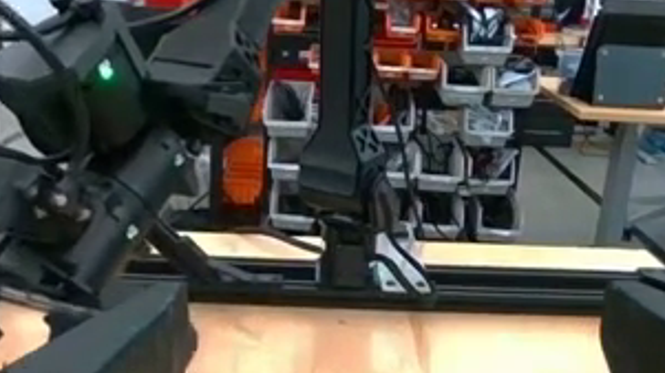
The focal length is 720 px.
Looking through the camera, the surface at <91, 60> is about 38.7 cm away.
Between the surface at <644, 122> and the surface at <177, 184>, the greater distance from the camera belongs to the surface at <644, 122>.
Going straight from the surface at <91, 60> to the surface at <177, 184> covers 10.1 cm.
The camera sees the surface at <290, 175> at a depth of 243.3 cm.
